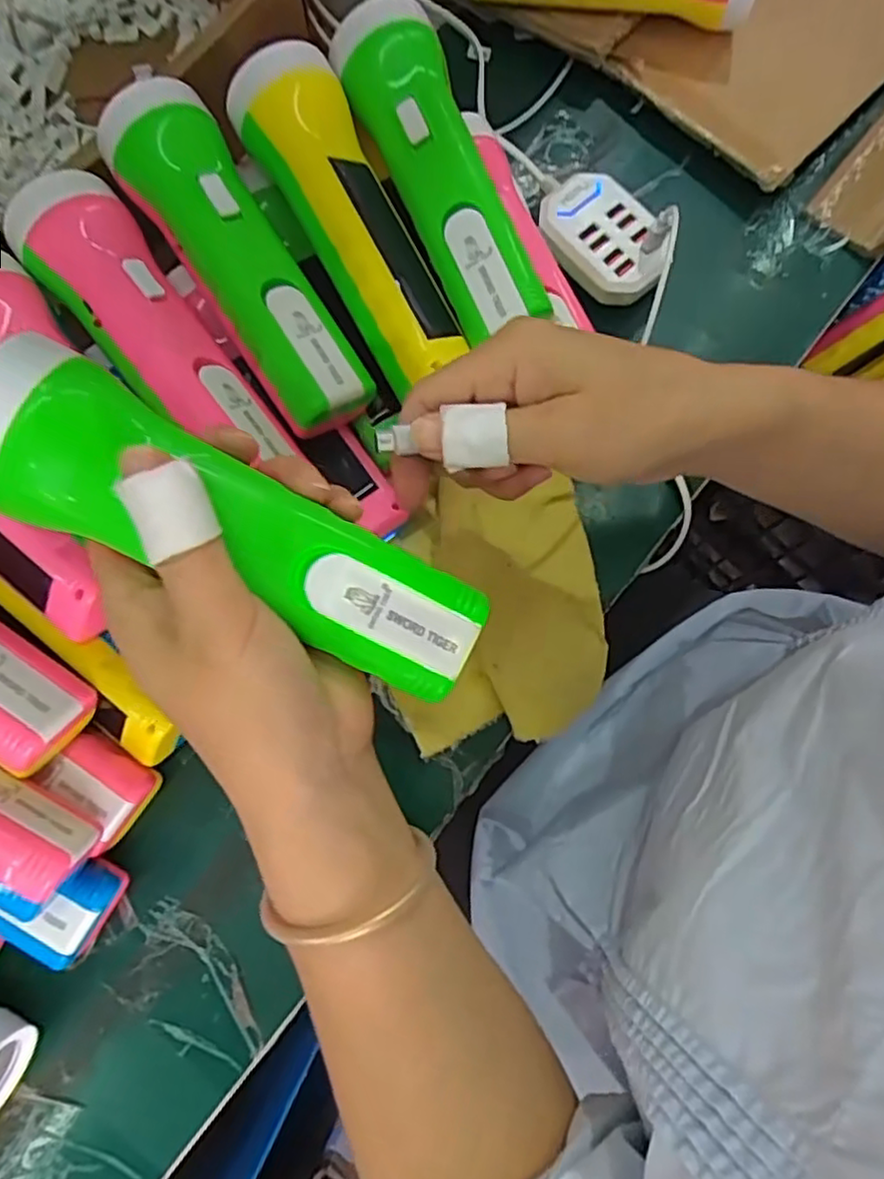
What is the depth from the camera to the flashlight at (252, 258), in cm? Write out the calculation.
Edges: (125, 89), (347, 421)
Physical span across the view ~ 18.2 cm
Span in pixels = sqrt((347 - 125)**2 + (421 - 89)**2) = 399 px
Focal length ~ 690 px
Distance = focal length * physical span / span in pixels = 690 * 18.2 / 399 = 31.5 cm
